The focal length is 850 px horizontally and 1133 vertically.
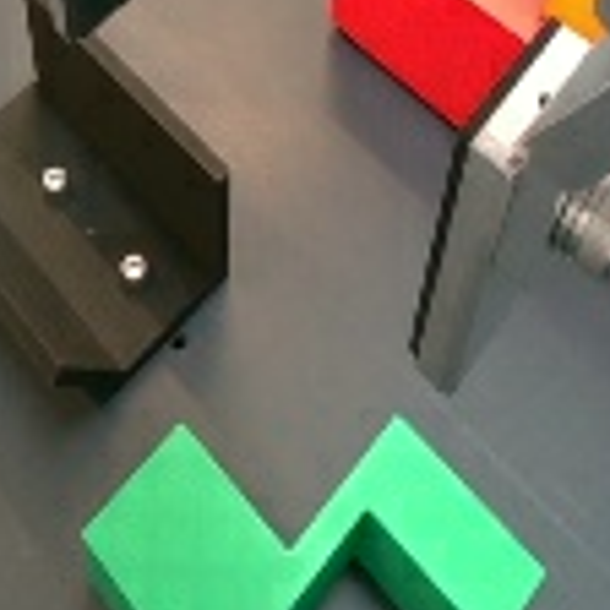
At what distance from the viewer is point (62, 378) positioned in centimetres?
28.6

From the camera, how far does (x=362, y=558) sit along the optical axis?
299 millimetres

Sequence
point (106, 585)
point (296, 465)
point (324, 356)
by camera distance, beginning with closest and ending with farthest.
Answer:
point (106, 585) → point (296, 465) → point (324, 356)

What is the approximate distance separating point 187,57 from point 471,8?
133 mm

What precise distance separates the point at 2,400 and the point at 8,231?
5.7 cm

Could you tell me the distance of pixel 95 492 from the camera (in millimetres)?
304

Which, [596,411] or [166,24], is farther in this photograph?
[166,24]

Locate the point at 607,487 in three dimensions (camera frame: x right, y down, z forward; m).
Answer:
(0.111, 0.051, 0.326)

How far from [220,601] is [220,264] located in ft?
0.374

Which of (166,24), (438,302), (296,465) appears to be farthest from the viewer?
(166,24)

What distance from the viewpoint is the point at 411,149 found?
1.294 ft

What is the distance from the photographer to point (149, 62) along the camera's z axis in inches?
15.93

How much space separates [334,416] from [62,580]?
11.1 cm

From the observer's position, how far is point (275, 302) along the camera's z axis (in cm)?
35.0

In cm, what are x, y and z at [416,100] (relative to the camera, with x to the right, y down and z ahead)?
(5.1, -7.2, 40.8)

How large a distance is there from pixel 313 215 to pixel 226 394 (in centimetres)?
7.8

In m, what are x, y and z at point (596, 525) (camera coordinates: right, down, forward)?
(0.105, 0.060, 0.319)

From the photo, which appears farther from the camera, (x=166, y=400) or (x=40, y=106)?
(x=40, y=106)

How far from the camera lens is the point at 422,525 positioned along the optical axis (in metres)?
0.279

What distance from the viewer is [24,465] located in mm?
305

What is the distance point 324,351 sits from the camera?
34.2cm

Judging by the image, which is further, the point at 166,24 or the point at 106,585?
the point at 166,24
